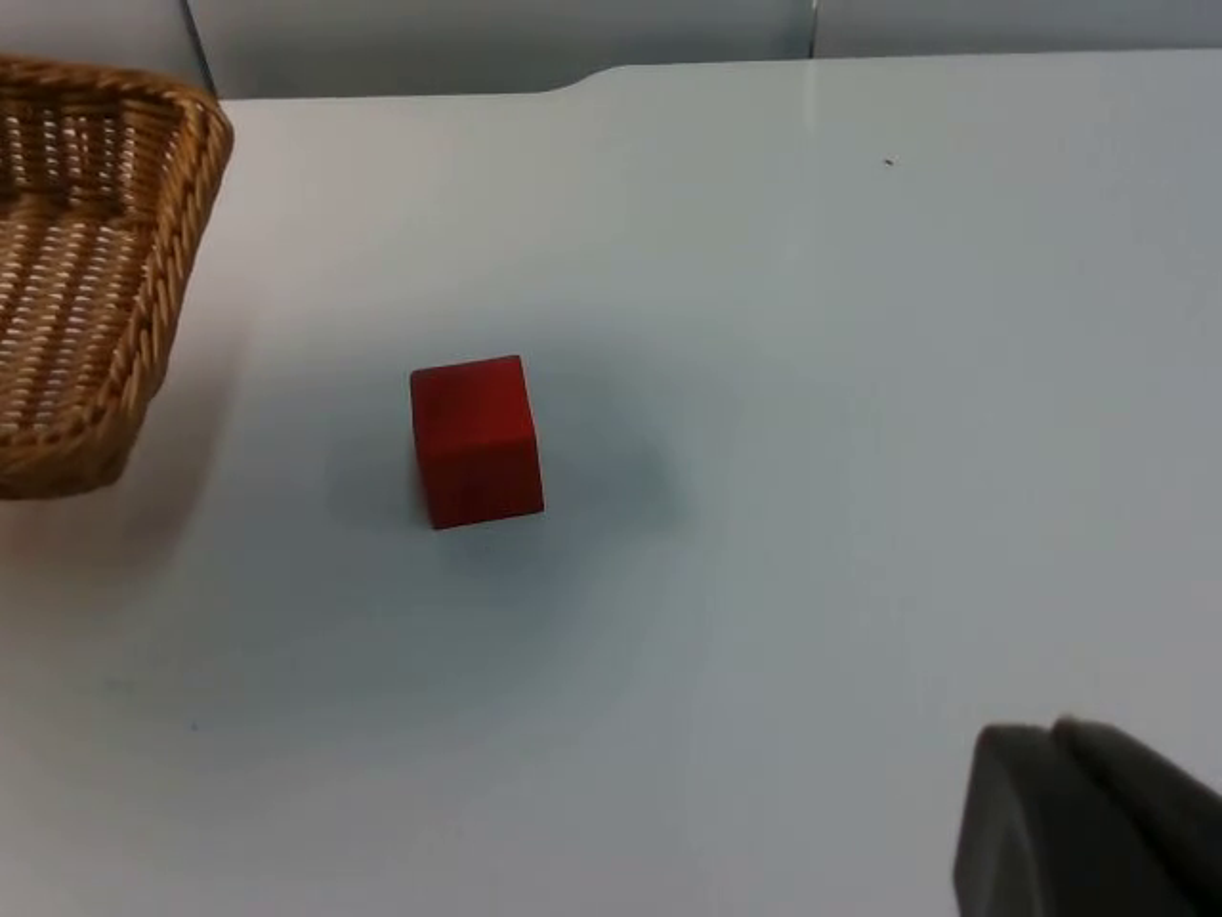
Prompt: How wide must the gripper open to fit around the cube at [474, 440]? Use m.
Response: 0.048 m

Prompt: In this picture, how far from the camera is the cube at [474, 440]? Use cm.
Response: 46.2 cm

